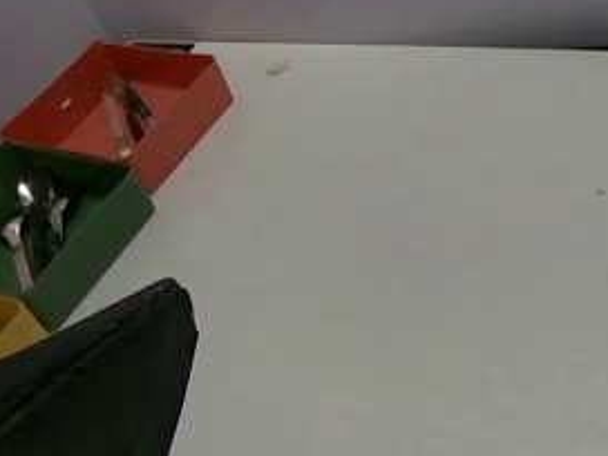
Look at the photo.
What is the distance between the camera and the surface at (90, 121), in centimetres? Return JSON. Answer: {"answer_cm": 115.2}
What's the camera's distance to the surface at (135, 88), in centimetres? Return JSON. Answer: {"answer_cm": 117.0}
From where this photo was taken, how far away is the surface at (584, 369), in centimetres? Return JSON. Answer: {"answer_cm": 66.9}
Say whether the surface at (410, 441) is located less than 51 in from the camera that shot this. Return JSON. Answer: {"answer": true}
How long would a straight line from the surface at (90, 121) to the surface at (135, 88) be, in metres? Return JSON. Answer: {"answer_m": 0.070}
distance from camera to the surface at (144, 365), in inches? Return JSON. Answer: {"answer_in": 5.2}
